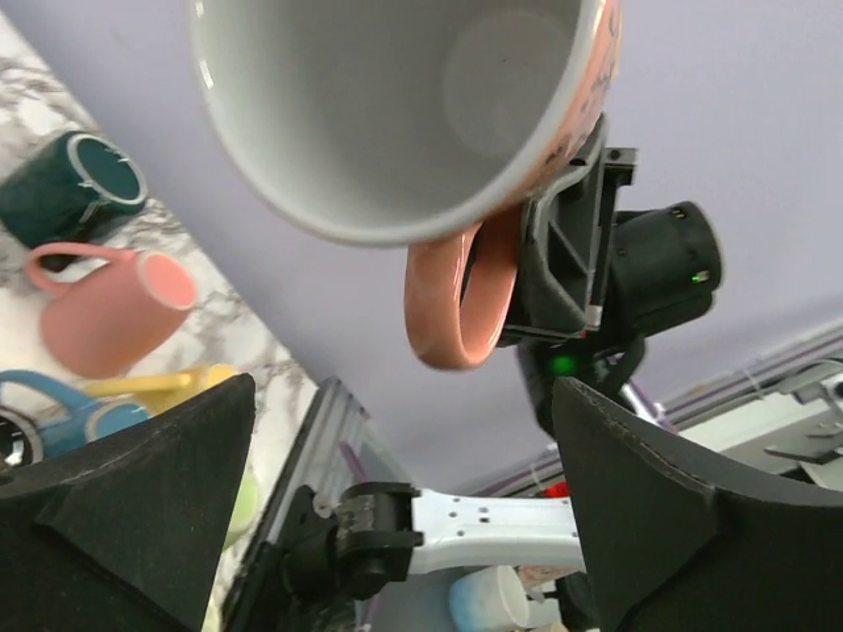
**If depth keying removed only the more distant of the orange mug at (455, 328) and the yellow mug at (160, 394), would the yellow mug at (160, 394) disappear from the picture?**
yes

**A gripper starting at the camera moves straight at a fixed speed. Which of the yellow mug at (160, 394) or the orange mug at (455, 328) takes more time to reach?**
the yellow mug

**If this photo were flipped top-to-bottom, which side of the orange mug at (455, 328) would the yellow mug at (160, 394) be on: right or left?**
left

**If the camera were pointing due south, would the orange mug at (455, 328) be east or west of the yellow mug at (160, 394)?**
west

